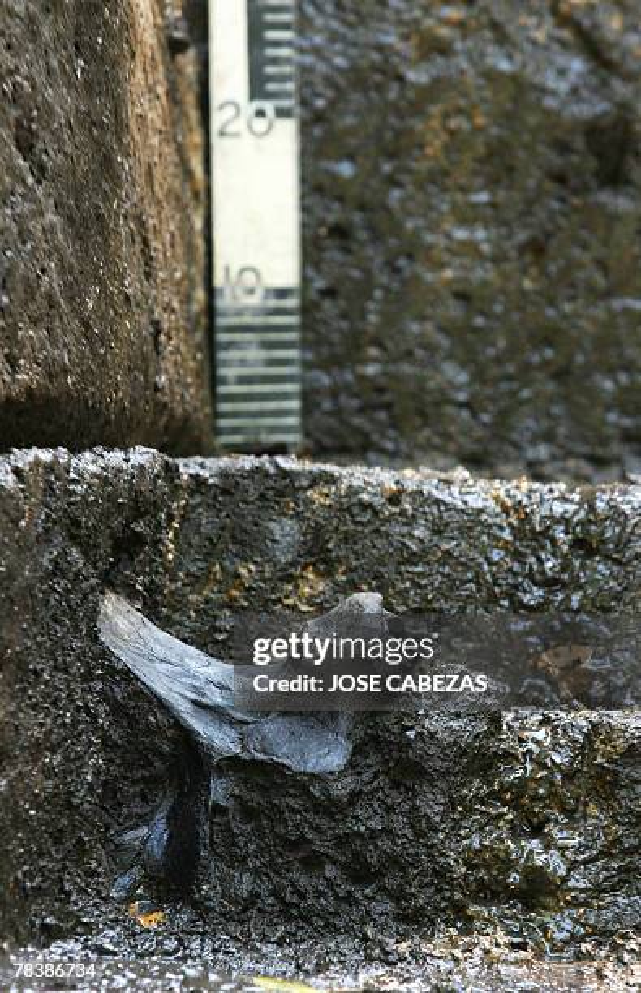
Hey, how wide's the gray bone fragment seen at (213, 696), in meters?
Answer: Around 0.150 m, I'd say.
